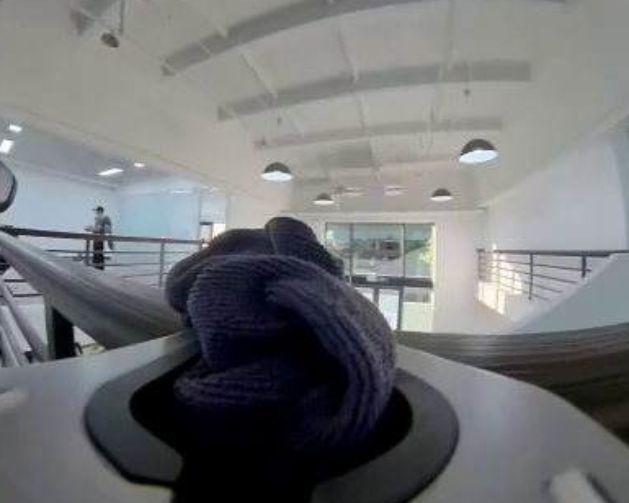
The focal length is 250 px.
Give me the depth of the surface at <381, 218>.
Approximately 17.4 ft
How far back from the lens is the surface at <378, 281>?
Approximately 18.9 ft
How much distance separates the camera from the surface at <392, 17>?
Approximately 5.3 ft
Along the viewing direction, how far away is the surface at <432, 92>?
Approximately 8.5 ft
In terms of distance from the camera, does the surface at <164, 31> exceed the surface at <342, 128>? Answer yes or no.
No
